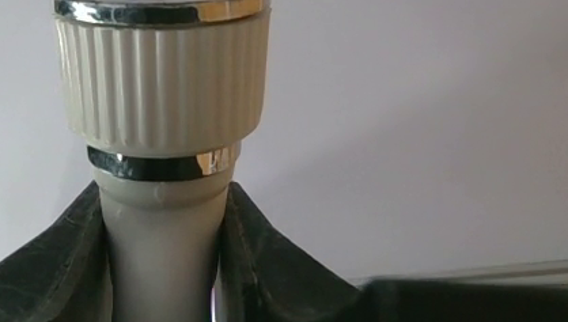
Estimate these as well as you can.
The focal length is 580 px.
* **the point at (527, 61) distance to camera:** 0.59 m
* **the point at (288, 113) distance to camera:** 0.63 m
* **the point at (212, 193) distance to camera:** 0.11 m
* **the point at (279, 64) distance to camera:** 0.57 m
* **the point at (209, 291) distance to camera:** 0.12 m
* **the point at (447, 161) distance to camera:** 0.71 m
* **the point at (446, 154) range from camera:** 0.70 m
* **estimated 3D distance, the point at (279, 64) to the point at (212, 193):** 0.48 m
